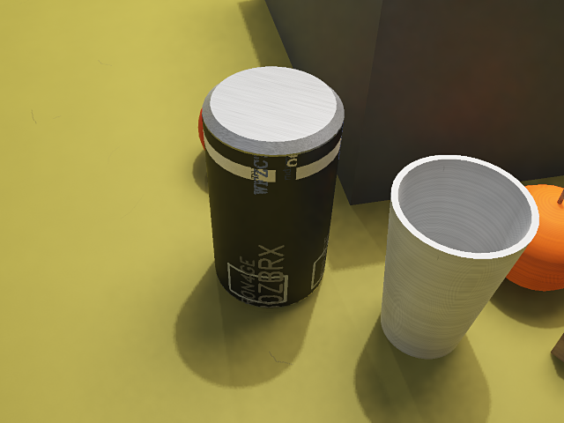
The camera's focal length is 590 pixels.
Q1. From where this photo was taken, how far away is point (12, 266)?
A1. approximately 35.3 centimetres

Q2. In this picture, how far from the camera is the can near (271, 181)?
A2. approximately 26.2 centimetres

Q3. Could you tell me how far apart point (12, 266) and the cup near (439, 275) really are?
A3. approximately 25.0 centimetres

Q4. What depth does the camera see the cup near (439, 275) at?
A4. approximately 25.6 centimetres

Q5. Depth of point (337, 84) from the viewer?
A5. approximately 38.8 centimetres

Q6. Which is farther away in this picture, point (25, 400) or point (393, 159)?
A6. point (393, 159)

